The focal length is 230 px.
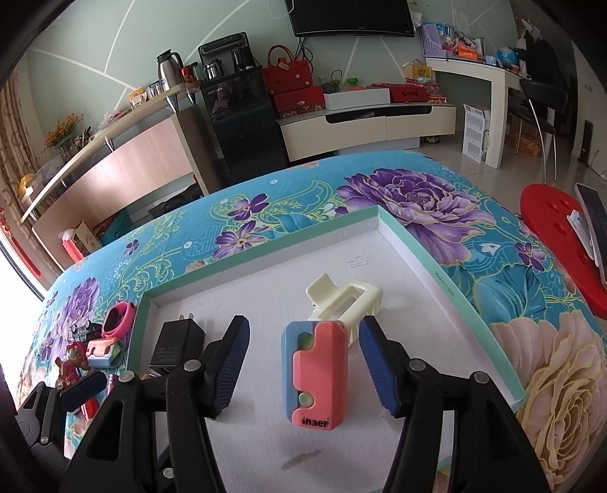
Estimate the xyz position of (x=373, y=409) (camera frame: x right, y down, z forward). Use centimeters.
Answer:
(4.9, 10.0, 12.9)

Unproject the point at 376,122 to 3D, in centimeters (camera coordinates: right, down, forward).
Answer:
(44.8, -83.4, 116.9)

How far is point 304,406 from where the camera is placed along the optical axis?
121 mm

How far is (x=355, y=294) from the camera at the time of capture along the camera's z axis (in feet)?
0.59

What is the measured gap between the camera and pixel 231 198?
37.3 centimetres

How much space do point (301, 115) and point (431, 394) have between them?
143.1 cm

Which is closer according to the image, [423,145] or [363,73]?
[363,73]

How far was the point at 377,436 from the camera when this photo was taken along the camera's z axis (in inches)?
4.53

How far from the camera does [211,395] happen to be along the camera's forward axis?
2.52 inches

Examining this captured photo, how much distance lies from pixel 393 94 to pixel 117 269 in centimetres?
164.0

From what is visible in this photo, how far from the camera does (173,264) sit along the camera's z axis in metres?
0.30

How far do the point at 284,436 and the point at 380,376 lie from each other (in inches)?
3.98

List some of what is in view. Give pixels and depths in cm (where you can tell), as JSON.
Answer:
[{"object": "cream hair clip", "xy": [349, 301], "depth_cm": 17.7}, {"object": "pink-and-blue block", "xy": [315, 375], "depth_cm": 12.2}, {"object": "red stool", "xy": [557, 242]}, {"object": "black charger", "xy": [176, 343], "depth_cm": 17.0}]

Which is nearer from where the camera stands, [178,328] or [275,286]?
[178,328]

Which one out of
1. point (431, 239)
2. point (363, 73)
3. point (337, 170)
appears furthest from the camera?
point (363, 73)

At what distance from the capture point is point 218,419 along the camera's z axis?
0.469 feet

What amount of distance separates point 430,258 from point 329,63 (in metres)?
1.64

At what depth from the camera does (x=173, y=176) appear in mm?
1255
